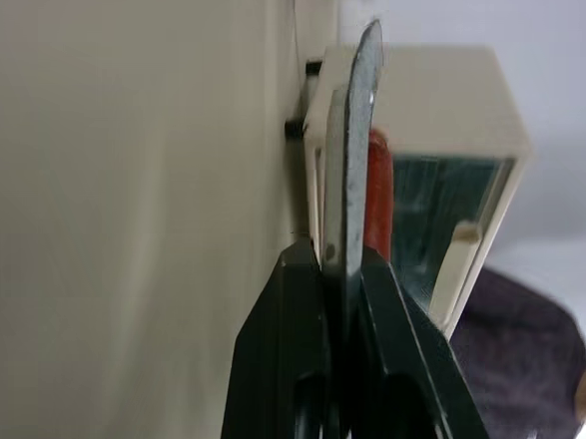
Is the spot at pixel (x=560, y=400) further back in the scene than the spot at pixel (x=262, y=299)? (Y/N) Y
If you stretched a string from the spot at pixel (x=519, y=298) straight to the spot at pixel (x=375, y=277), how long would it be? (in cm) Estimated: 95.7 cm.
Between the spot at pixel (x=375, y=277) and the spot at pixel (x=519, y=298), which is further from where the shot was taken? The spot at pixel (x=519, y=298) is the farther one.
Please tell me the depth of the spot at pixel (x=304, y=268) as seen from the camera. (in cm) 7.1 cm.
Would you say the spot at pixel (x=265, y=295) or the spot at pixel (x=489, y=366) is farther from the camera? Farther: the spot at pixel (x=489, y=366)
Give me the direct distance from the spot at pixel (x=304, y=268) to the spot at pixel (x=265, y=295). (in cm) I'd say 0.9 cm.
